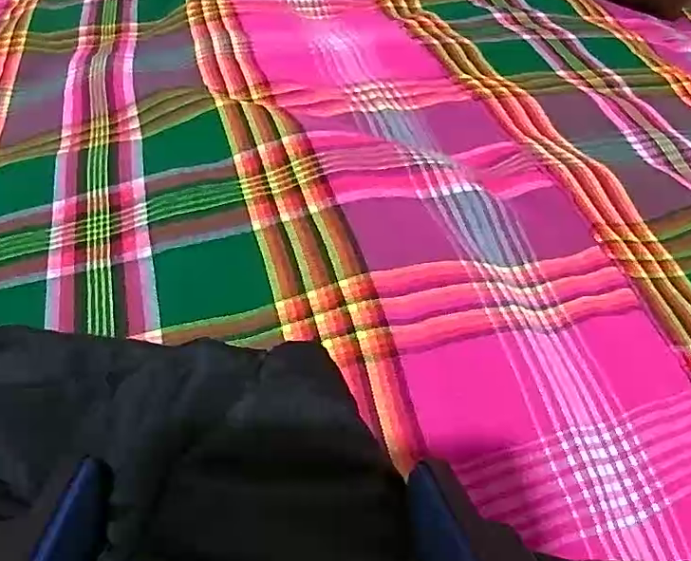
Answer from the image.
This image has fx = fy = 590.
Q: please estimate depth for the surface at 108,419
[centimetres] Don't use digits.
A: thirteen centimetres
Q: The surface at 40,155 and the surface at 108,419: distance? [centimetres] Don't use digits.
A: sixteen centimetres
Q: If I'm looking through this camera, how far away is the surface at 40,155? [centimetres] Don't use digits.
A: twenty-three centimetres
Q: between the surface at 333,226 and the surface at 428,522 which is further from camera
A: the surface at 333,226
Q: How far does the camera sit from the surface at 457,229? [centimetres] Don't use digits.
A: twenty centimetres
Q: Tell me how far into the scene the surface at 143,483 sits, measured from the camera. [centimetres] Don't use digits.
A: twelve centimetres
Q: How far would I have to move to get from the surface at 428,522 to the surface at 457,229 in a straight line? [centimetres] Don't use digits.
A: twelve centimetres
